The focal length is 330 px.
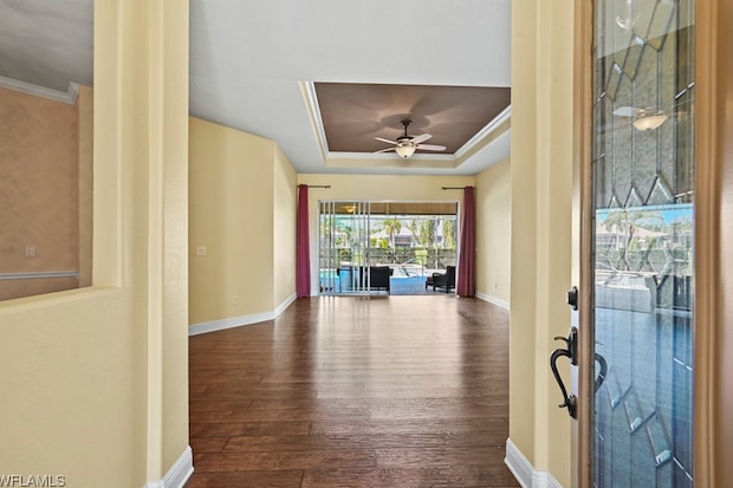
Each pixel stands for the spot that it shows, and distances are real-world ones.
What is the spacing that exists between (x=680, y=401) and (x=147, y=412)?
1.89 metres

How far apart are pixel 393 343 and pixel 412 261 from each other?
21.7 feet

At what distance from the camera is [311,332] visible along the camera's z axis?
4.43 meters

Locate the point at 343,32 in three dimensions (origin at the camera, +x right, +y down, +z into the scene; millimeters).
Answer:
(-176, -1594, 2485)

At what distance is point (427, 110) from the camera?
176 inches

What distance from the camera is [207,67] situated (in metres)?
2.97

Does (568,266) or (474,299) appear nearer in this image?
(568,266)

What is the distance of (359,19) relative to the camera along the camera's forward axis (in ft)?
7.70

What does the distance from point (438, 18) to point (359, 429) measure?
112 inches

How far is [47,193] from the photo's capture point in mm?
3638

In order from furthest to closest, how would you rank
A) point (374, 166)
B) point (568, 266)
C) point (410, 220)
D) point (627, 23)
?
point (410, 220)
point (374, 166)
point (568, 266)
point (627, 23)

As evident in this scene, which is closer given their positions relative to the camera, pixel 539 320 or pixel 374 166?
pixel 539 320

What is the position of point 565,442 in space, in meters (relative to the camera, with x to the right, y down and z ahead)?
(0.83, 0.83, 1.40)

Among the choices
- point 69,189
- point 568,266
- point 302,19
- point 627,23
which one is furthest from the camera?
point 69,189

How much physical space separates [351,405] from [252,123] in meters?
3.74

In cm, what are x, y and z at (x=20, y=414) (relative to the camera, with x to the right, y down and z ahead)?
(-99, 49, 93)

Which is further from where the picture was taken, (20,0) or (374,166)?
(374,166)

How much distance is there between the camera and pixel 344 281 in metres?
7.74

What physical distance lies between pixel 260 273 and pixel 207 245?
0.91 metres

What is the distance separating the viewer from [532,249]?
1.56 m

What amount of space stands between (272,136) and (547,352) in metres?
4.62

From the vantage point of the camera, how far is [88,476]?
116cm

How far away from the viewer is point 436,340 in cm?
408
